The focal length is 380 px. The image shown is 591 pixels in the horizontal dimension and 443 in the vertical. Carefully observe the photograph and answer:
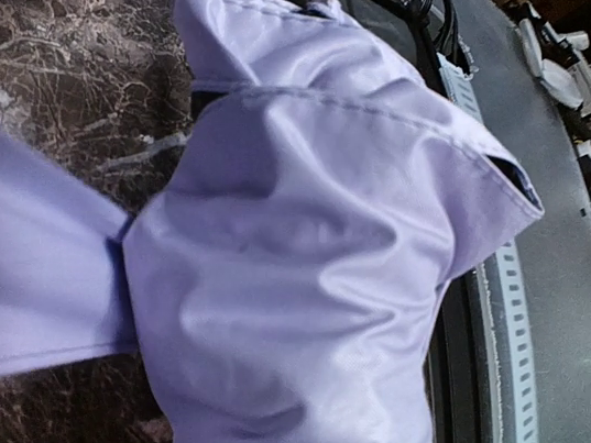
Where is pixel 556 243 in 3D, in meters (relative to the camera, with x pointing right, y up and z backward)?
(0.264, -0.024, -0.320)

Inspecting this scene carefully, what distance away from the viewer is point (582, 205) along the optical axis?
445mm

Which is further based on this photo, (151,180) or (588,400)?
(588,400)

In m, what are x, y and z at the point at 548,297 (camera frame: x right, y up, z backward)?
(0.220, -0.068, -0.273)

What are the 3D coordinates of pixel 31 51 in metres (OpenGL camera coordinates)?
(-0.101, 0.064, -0.109)

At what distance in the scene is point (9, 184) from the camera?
87 mm

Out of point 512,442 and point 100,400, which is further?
point 100,400

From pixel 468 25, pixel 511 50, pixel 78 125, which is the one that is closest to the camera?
pixel 78 125

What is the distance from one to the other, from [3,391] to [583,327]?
18.36 inches

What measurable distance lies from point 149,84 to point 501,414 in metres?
0.160

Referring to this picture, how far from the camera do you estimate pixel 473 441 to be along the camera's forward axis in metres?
0.174

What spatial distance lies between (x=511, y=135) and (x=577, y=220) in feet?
0.622

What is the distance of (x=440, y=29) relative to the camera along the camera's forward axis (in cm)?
32.3

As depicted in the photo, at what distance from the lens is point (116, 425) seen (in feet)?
0.248

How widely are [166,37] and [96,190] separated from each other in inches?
3.09

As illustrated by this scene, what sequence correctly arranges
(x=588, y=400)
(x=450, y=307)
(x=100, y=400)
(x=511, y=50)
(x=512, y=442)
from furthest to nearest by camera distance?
(x=511, y=50)
(x=588, y=400)
(x=450, y=307)
(x=100, y=400)
(x=512, y=442)

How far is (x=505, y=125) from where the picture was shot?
329 mm

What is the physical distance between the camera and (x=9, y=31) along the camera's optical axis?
0.105 m

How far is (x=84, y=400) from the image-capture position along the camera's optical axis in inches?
3.58

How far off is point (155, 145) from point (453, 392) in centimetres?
18.6

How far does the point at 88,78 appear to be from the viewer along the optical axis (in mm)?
121

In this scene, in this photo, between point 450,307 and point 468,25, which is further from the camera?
point 468,25

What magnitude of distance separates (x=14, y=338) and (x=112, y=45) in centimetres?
11.5
